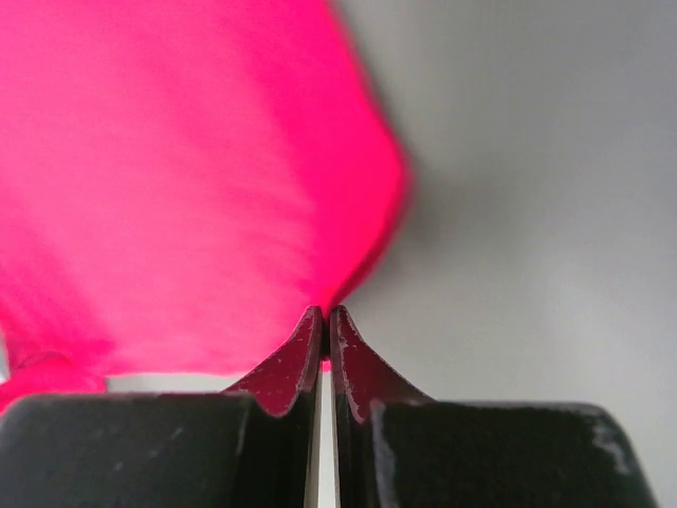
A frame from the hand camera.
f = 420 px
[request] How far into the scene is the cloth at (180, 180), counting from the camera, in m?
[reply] 0.209 metres
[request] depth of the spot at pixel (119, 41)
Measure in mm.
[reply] 191 millimetres
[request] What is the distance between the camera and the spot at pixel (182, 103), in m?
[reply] 0.186 metres
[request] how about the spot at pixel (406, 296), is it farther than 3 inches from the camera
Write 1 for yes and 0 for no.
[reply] 1
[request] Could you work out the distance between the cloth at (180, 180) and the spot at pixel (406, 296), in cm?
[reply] 12.6 centimetres
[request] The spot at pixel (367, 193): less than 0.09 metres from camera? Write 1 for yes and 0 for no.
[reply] 0
